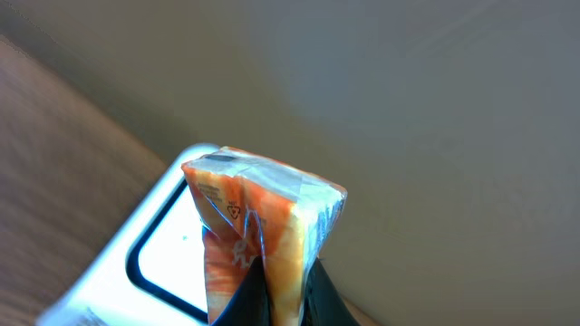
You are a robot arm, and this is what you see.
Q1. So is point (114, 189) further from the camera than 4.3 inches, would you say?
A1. yes

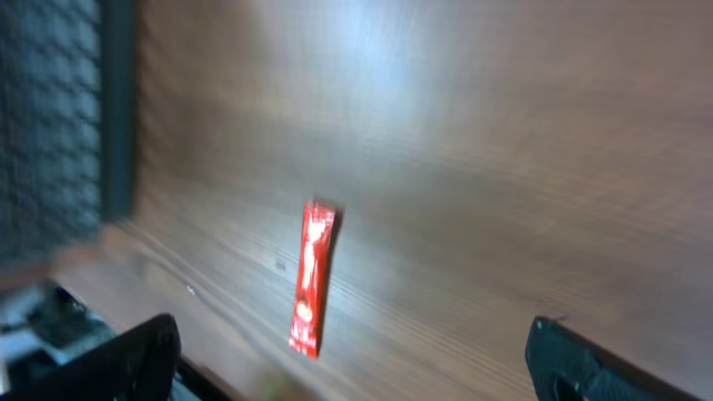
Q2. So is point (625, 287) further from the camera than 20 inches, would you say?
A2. no

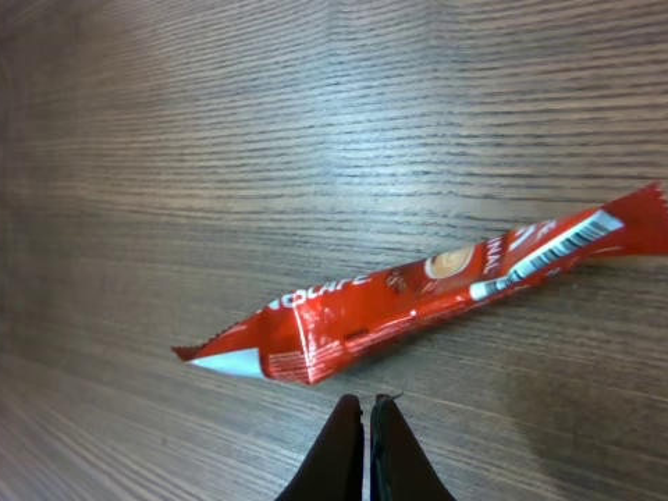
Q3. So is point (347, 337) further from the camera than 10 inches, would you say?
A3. no

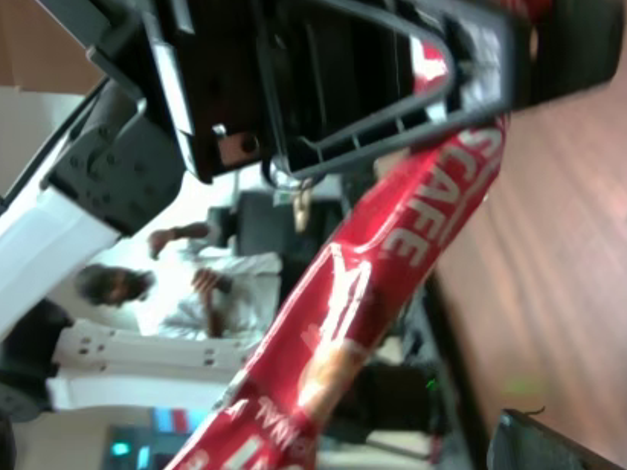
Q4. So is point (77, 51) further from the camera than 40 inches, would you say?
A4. no

